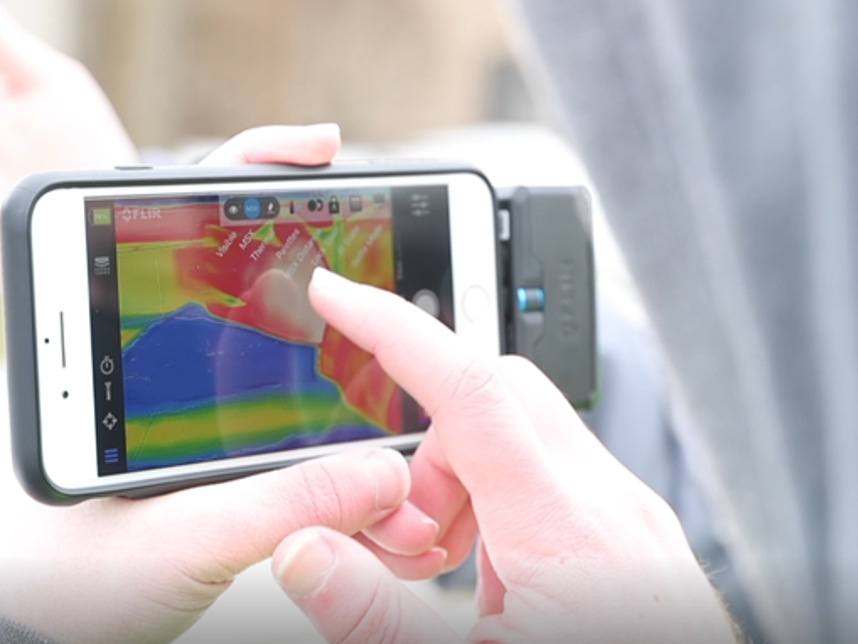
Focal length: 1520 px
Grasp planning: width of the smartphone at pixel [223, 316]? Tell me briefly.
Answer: Just about 90mm.
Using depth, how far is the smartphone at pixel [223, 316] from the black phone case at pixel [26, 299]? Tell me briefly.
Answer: That's roughly 58mm.
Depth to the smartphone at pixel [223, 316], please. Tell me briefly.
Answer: The camera is 443mm from the smartphone at pixel [223, 316].
